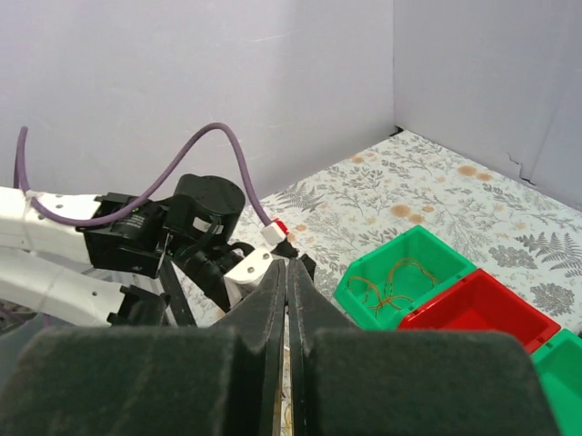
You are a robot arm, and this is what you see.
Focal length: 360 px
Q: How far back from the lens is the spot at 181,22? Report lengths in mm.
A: 635 mm
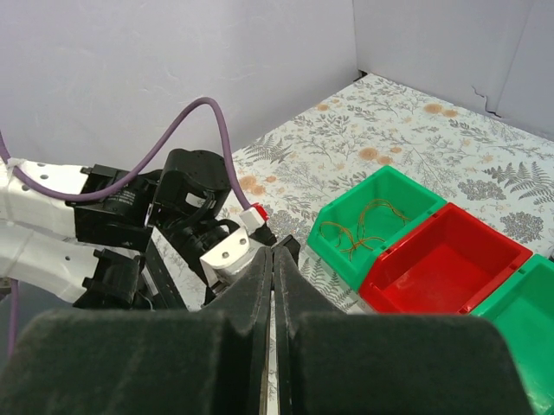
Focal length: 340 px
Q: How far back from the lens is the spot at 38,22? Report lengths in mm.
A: 537 mm
